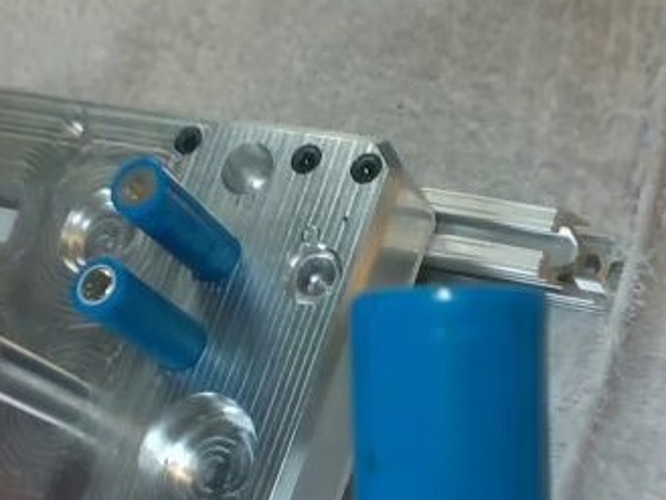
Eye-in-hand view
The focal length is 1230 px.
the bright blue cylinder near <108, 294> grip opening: 0.016m
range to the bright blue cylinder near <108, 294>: 0.331m
